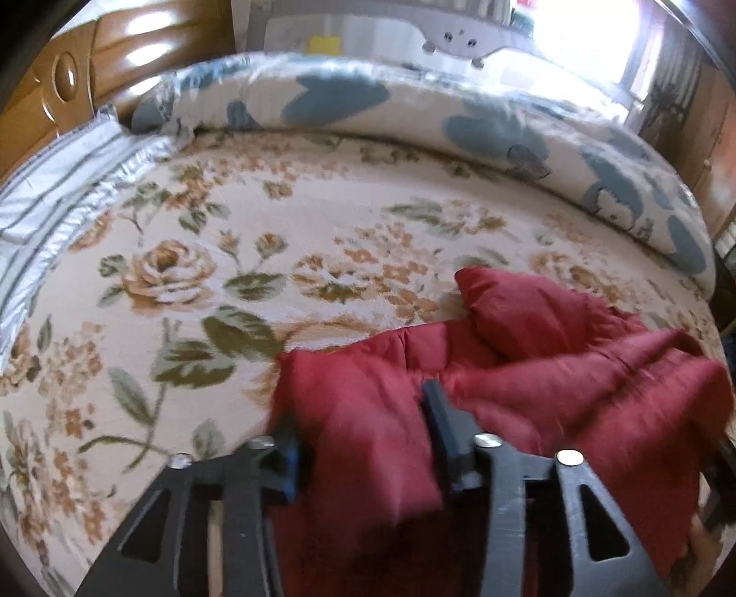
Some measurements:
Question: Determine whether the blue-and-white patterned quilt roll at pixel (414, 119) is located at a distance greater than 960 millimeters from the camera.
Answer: no

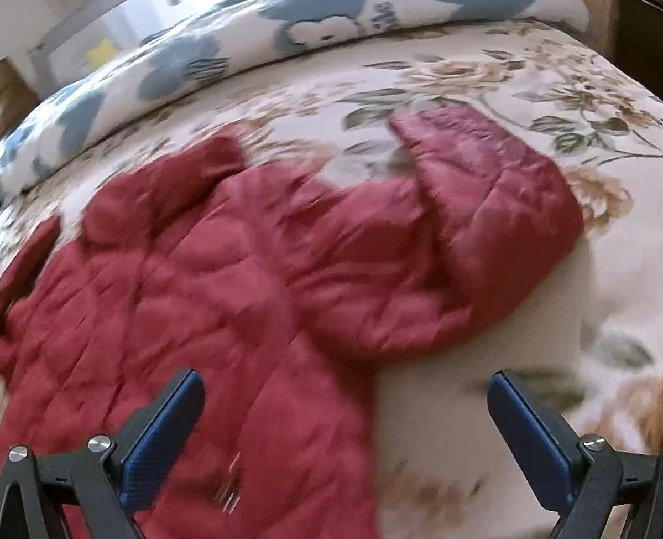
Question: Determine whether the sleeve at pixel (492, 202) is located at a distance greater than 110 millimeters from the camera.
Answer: yes

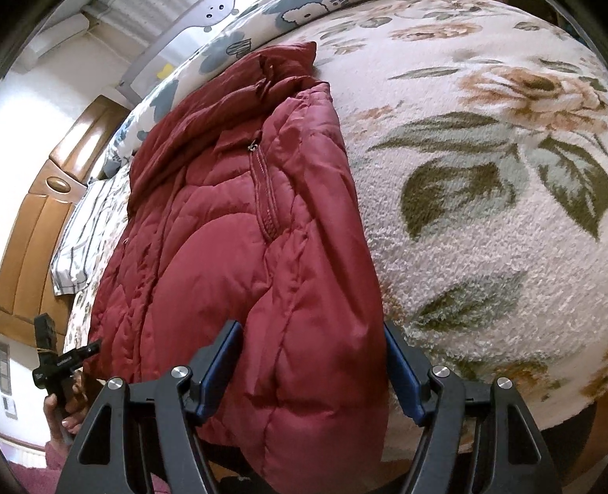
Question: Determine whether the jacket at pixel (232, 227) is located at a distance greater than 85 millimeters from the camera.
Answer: yes

